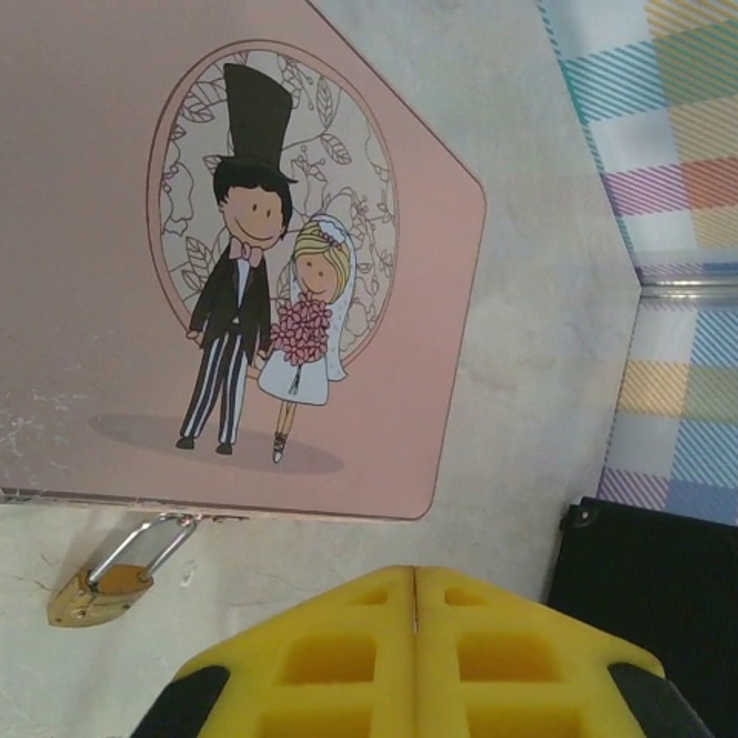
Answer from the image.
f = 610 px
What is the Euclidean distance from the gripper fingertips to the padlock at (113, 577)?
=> The distance separating the padlock at (113, 577) from the fingertips is 18.6 centimetres.
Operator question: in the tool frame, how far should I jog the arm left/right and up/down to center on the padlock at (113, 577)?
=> The alignment correction needed for the padlock at (113, 577) in gripper coordinates is 11.6 centimetres left and 10.1 centimetres down.
